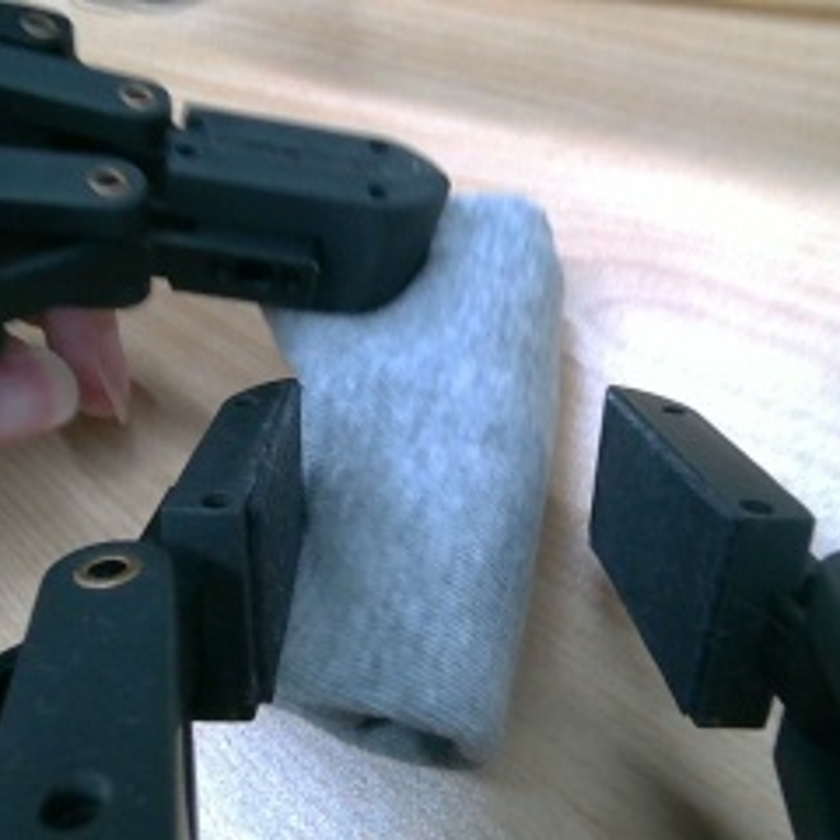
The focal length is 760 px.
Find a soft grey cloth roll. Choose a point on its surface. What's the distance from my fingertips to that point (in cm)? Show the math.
Where the fingertips would meet: at (447, 464), depth ≈ 11.2 cm
Soft grey cloth roll: at (428, 474), depth ≈ 8.9 cm
Forward = object depth - fingertip depth = 8.9 - 11.2 = -2.3 cm
Right of the fingertips ≈ -0.4 cm
Down from the fingertips ≈ 0.0 cm
Distance = sqrt(forward^2 + right^2 + down^2) = sqrt((-2.3)^2 + (-0.4)^2 + 0.0^2) = 2.3 cm
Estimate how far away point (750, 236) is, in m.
0.133
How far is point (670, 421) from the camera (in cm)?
8.4
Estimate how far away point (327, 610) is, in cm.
8.7
